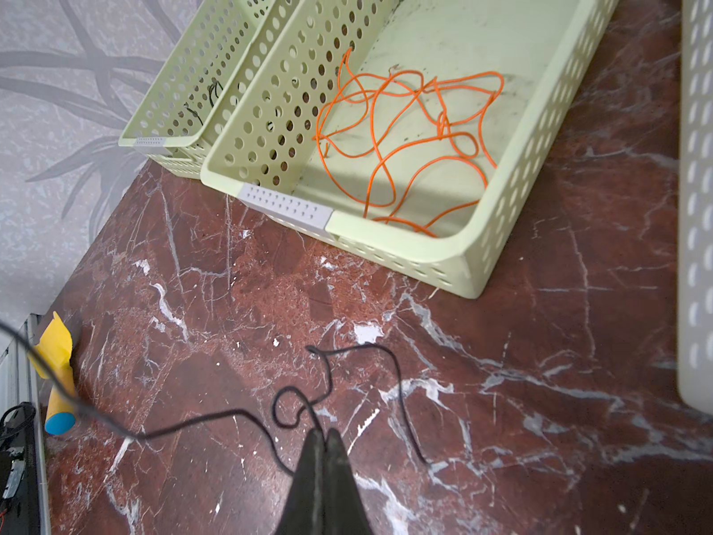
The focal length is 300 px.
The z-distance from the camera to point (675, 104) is 18cm.
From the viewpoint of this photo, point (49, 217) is 48cm away.
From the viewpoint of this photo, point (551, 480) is 14cm away.
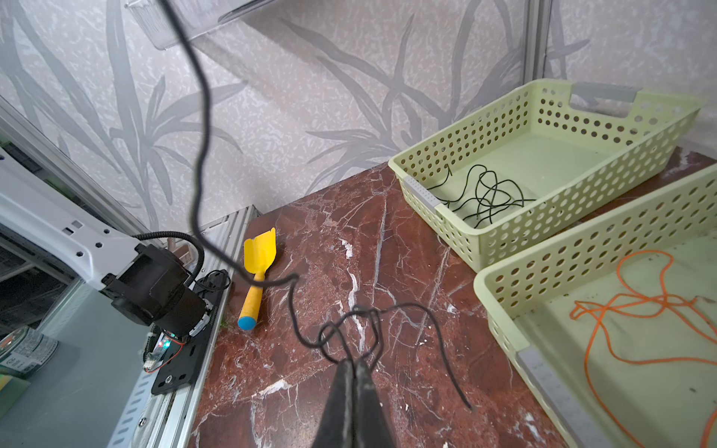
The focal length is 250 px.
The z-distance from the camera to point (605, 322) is 23cm.
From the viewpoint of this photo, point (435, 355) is 27cm away.
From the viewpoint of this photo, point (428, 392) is 25cm away.
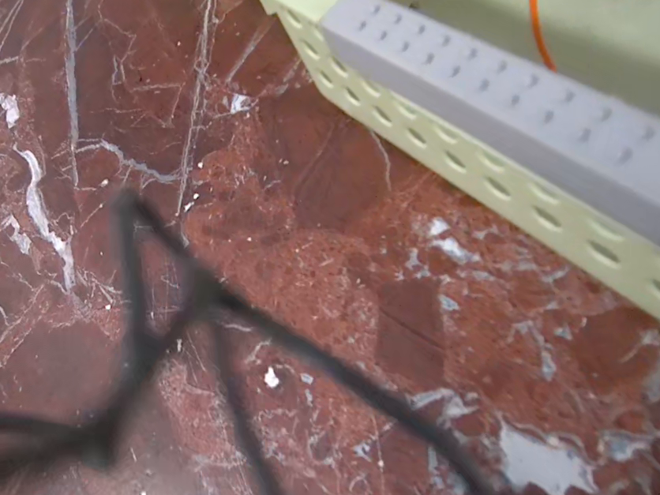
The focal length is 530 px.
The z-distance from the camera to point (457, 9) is 23cm.
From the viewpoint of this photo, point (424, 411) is 17cm away.
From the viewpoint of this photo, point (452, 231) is 20cm away.
